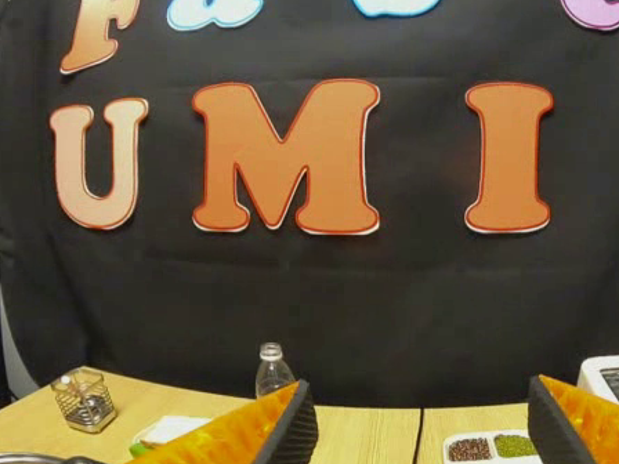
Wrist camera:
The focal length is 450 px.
Is point [482, 181] more remote from the camera than point [210, 380]? Answer yes or no.
No.
Could you estimate how far point [547, 218] is from the camera?
About 68.7 centimeters.
Which is closer to the camera if you compare point [571, 333] and point [112, 10]?
Point [571, 333].
